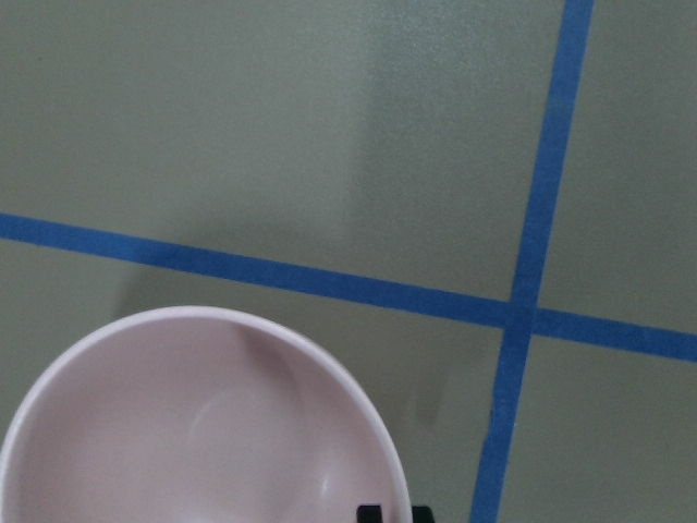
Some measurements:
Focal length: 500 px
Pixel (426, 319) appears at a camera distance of 19.2 centimeters.
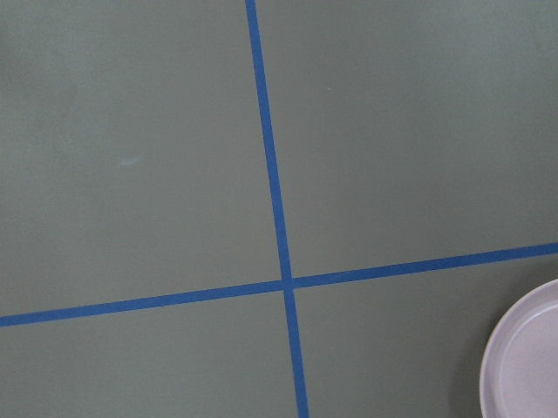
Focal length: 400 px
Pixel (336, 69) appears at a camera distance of 41.1 centimeters.
